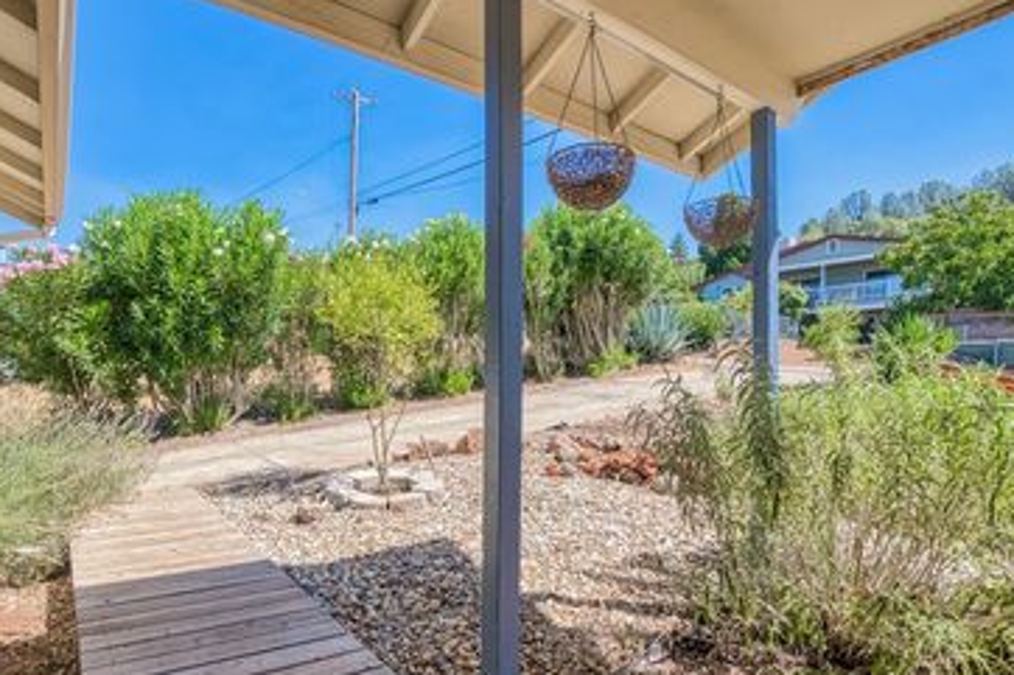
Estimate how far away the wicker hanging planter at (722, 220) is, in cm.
312.9
